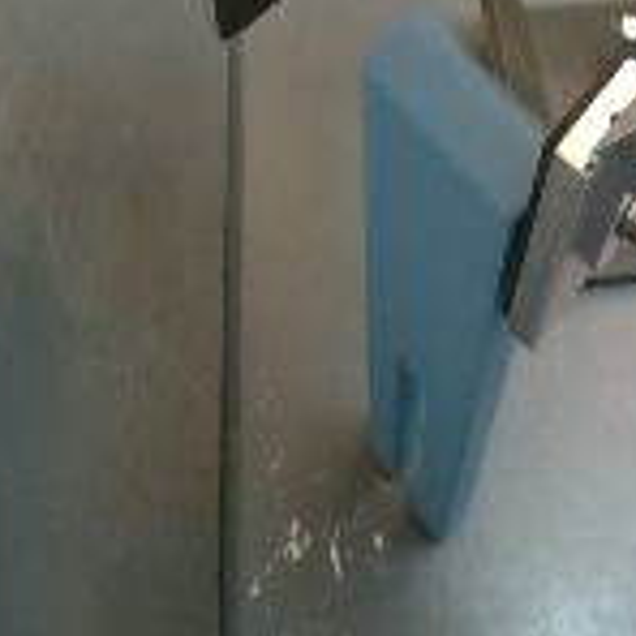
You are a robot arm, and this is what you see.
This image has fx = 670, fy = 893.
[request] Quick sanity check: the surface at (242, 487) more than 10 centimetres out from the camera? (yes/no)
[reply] Yes
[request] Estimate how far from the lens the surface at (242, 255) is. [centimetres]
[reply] 29.1
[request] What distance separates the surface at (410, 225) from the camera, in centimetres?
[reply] 14.1
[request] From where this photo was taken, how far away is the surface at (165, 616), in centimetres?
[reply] 21.5
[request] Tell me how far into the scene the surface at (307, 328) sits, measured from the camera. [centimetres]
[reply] 27.6
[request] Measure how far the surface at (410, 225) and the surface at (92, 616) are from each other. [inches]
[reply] 5.1
